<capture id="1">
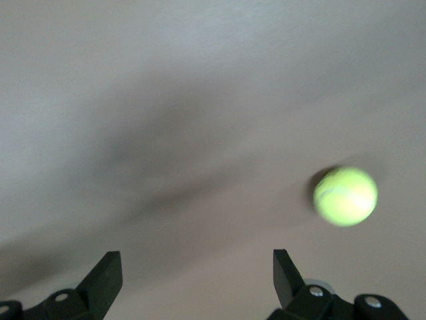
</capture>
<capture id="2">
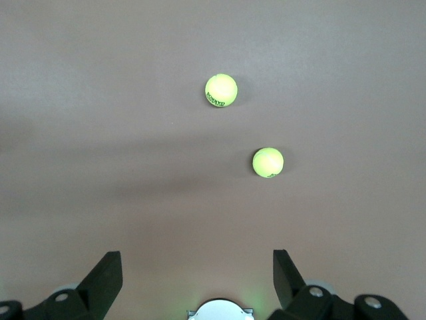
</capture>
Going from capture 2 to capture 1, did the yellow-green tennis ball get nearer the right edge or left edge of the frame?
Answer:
right edge
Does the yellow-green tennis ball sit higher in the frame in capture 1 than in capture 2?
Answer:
no
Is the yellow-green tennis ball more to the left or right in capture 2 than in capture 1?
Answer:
left
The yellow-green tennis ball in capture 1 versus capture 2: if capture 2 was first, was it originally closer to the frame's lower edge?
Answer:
no
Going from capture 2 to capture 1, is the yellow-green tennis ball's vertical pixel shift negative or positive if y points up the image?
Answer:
negative
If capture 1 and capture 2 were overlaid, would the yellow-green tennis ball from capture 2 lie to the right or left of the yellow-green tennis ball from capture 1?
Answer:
left
